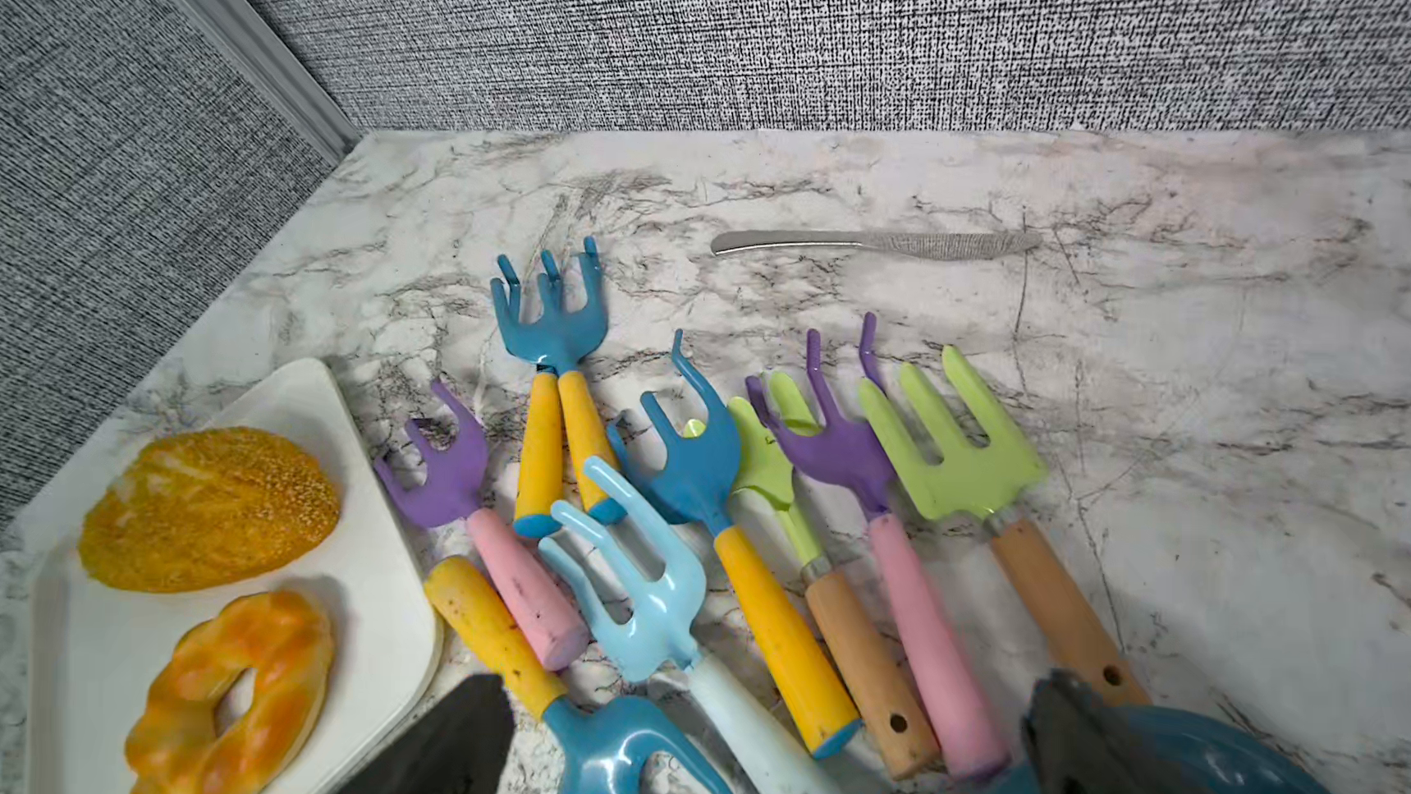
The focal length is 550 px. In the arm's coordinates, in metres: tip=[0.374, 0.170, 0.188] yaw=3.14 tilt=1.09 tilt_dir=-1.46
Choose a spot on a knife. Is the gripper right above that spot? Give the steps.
Knife: pixel (869, 243)
Spot straight below the gripper: (858, 772)
Offset right in the picture ~ 0.036 m
Offset up in the picture ~ 0.294 m
Picture right, in the arm's axes = (cos(yaw), sin(yaw)) = (cos(3.14), sin(3.14)) = (-1.000, 0.002)
Picture up, in the arm's axes = (-sin(yaw), cos(yaw)) = (-0.002, -1.000)
Move = offset right * picture right + offset up * picture up = 0.036 * (-1.000, 0.002) + 0.294 * (-0.002, -1.000) = (-0.037, -0.294) m
Goal = tip + move = (0.374, 0.170) + (-0.037, -0.294) = (0.337, -0.124) m
Length of the move = sqrt((-0.037)**2 + (-0.294)**2) = 0.296 m
Lined up (within 0.02 m)? 0.296 >= 0.02, so no
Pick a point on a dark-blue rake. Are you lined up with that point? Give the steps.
Dark-blue rake: pixel (608, 743)
Spot straight below the gripper: (858, 772)
Offset right in the picture ~ -0.113 m
Offset up in the picture ~ 0.011 m
Picture right, in the arm's axes = (cos(yaw), sin(yaw)) = (cos(3.14), sin(3.14)) = (-1.000, 0.002)
Picture up, in the arm's axes = (-sin(yaw), cos(yaw)) = (-0.002, -1.000)
Move = offset right * picture right + offset up * picture up = -0.113 * (-1.000, 0.002) + 0.011 * (-0.002, -1.000) = (0.113, -0.011) m
Goal = tip + move = (0.374, 0.170) + (0.113, -0.011) = (0.487, 0.159) m
Length of the move = sqrt(0.113**2 + (-0.011)**2) = 0.114 m
Lined up (within 0.02 m)? 0.114 >= 0.02, so no
